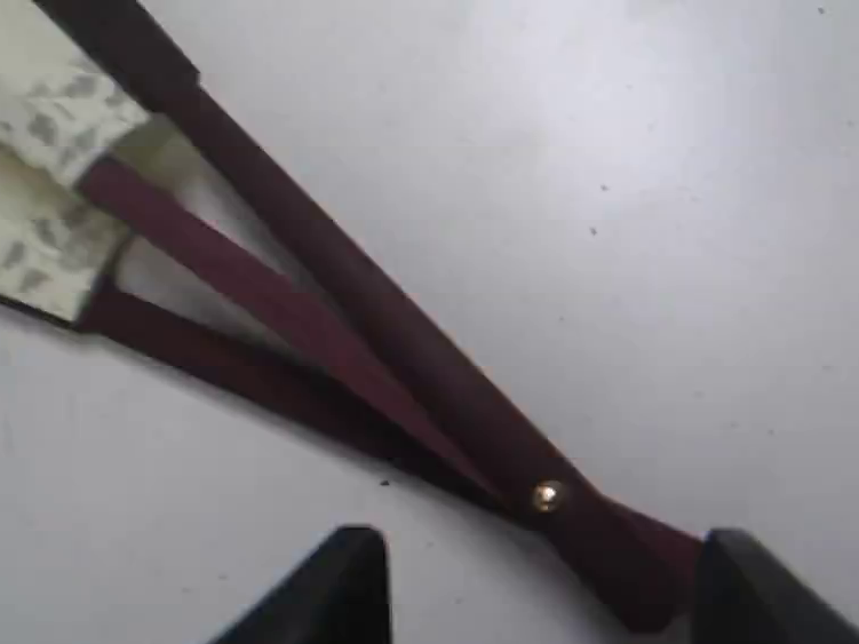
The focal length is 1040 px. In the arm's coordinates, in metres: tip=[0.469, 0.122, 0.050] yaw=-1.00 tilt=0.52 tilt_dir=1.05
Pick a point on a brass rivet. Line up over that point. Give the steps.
Brass rivet: pixel (546, 495)
Where the gripper would land: (625, 566)
Error right in the picture: about -0.014 m
Error up in the picture: about 0.011 m
Picture right, in the arm's axes = (cos(yaw), sin(yaw)) = (cos(-1.00), sin(-1.00)) = (0.540, -0.841)
Picture up, in the arm's axes = (-sin(yaw), cos(yaw)) = (0.841, 0.540)
Move = error right * picture right + error up * picture up = -0.014 * (0.540, -0.841) + 0.011 * (0.841, 0.540) = (0.002, 0.018) m
New position = tip + move = (0.469, 0.122) + (0.002, 0.018) = (0.471, 0.140) m
Length of the move = sqrt(0.002^2 + 0.018^2) = 0.018 m
Lined up already (within 0.02 m)? 0.018 < 0.02, so yes
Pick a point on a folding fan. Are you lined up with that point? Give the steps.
Folding fan: pixel (311, 320)
Where the gripper would land: (625, 566)
Error right in the picture: about -0.060 m
Error up in the picture: about 0.044 m
Picture right, in the arm's axes = (cos(yaw), sin(yaw)) = (cos(-1.00), sin(-1.00)) = (0.540, -0.841)
Picture up, in the arm's axes = (-sin(yaw), cos(yaw)) = (0.841, 0.540)
Move = error right * picture right + error up * picture up = -0.060 * (0.540, -0.841) + 0.044 * (0.841, 0.540) = (0.005, 0.074) m
New position = tip + move = (0.469, 0.122) + (0.005, 0.074) = (0.474, 0.196) m
Length of the move = sqrt(0.005^2 + 0.074^2) = 0.074 m
Lined up (within 0.02 m)? 0.074 >= 0.02, so no
